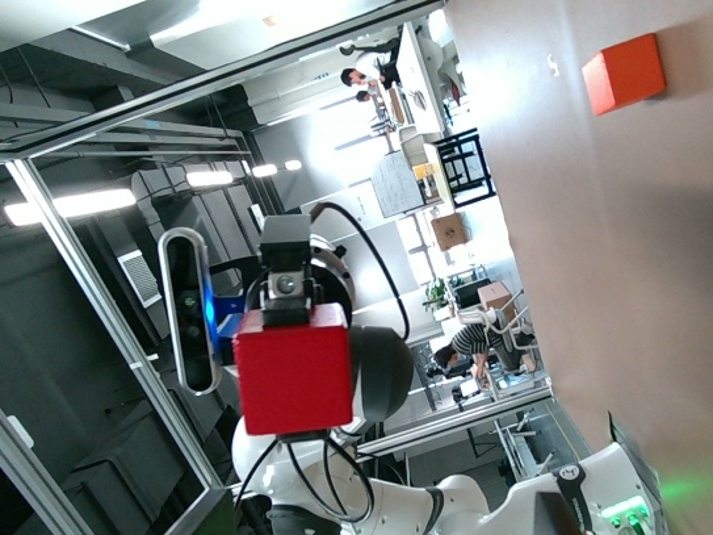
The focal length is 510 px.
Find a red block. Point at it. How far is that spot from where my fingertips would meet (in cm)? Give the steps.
Where the fingertips would meet: at (390, 503), depth ≈ 16.4 cm
Red block: at (623, 75), depth ≈ 44.2 cm
Forward = object depth − fingertip depth = 44.2 − 16.4 = 27.8 cm
Right of the fingertips ≈ 18.5 cm
Down from the fingertips ≈ -27.2 cm
Straight-line distance = √(forward² + right² + down²) = √(27.8² + 18.5² + (-27.2)²) = 43.1 cm
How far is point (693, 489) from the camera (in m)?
0.688
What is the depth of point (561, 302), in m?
1.099
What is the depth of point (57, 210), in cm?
143.3
